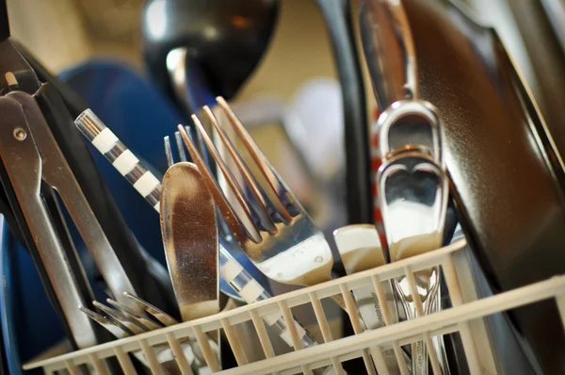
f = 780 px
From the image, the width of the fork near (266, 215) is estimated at 2.6 cm.
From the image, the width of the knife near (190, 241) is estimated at 1.9 cm.
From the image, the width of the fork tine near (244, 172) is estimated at 0.3 cm.
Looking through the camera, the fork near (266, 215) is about 27.8 cm away.
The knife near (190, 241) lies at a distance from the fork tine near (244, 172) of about 3.1 cm.
